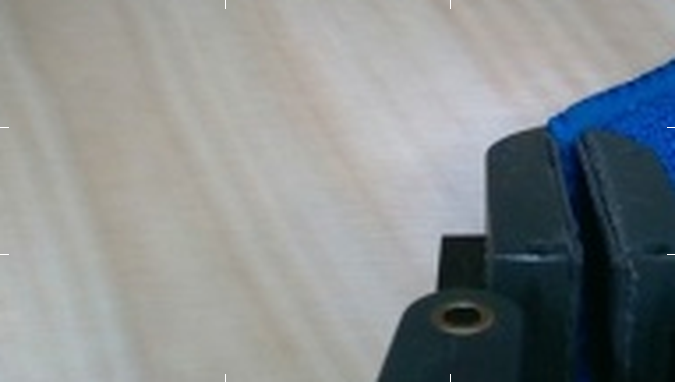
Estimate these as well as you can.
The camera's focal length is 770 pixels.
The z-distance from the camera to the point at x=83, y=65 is six inches.
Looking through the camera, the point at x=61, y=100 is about six inches away.
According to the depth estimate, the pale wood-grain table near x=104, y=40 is six inches from the camera.
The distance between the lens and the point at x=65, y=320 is five inches.
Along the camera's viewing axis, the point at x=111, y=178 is five inches out.
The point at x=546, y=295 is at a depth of three inches.
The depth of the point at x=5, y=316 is five inches.
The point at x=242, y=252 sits five inches from the camera.
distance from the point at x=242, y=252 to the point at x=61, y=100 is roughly two inches
